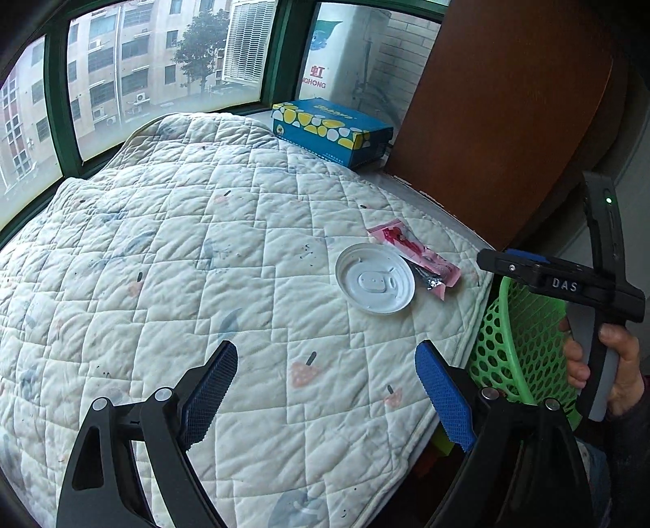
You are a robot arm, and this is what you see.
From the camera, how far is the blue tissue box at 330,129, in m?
Looks like 0.403 m.

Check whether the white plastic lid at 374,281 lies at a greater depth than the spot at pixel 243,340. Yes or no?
Yes

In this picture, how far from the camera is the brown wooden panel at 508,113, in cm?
Maybe 25.7 cm.

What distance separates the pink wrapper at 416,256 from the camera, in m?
Estimated at 0.293 m.

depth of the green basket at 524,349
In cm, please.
37.0 cm, roughly.

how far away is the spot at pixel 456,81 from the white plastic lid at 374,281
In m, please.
About 0.372 m.

